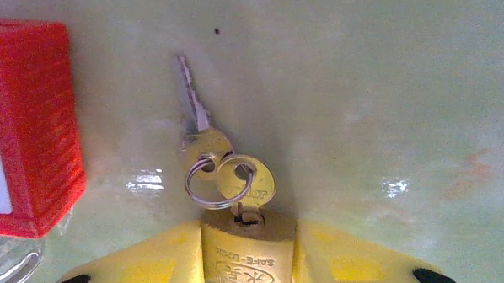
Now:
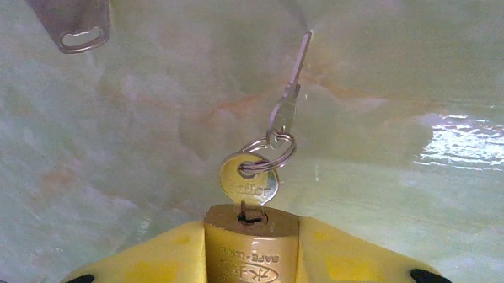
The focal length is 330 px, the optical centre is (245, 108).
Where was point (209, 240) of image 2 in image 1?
moved
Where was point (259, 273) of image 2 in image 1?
moved
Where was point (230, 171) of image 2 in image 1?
moved
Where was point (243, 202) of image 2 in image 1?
moved
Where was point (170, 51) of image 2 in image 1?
hidden
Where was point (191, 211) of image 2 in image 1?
out of view
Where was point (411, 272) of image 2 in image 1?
on the gripper
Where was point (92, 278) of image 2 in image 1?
on the gripper
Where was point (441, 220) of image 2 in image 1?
out of view
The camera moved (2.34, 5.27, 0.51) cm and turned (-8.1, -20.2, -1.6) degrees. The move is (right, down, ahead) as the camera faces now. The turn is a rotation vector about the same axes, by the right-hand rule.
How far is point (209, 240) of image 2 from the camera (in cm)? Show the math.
Same point in image 1: it moved, so can't triangulate
Estimated depth ≈ 8.5 cm
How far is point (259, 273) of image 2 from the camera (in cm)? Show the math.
Same point in image 1: it moved, so can't triangulate
Estimated depth ≈ 8.2 cm
